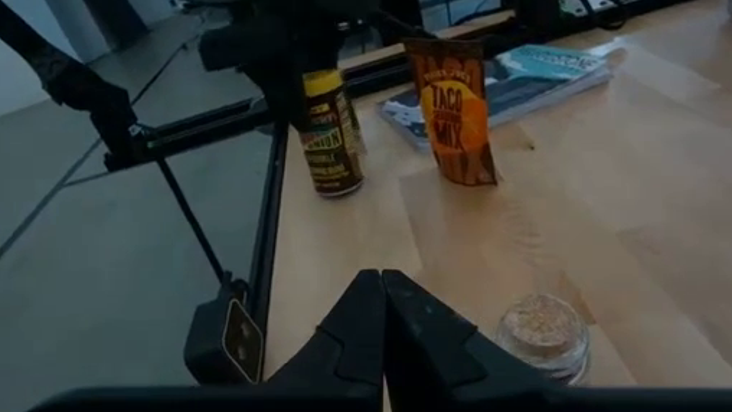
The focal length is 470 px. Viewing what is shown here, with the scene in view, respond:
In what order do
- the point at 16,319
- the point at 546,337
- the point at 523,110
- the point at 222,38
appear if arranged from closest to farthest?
the point at 546,337
the point at 222,38
the point at 523,110
the point at 16,319

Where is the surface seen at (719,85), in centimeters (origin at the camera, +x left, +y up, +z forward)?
(-31.8, 10.9, 44.0)

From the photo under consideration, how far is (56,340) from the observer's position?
166.7cm

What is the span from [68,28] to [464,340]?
5839 mm

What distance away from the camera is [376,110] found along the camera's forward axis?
1.947 feet

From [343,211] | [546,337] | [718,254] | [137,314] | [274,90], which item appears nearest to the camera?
[546,337]

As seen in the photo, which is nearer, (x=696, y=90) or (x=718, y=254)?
(x=718, y=254)

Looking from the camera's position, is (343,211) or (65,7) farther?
(65,7)

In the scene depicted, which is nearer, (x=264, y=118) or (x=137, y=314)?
(x=264, y=118)

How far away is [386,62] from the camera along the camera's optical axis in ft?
2.23

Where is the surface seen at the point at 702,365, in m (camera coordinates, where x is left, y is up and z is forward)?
(-0.166, -0.079, 0.239)

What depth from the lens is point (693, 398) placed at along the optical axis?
1.42 inches

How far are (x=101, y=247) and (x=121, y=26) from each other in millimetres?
3741

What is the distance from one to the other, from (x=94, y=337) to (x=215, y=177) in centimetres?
99.2

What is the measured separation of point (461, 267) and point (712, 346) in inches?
5.64

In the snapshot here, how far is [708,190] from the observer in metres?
0.34

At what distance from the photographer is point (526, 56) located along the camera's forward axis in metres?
0.58

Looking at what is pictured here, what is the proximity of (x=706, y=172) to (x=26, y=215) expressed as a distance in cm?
330.3

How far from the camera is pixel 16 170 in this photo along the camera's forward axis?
134.90 inches

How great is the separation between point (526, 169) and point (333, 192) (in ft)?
0.57

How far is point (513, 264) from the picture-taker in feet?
1.07

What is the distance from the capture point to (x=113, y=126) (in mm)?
646

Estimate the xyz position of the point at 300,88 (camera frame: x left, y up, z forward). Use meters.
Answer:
(0.056, 0.100, 0.395)
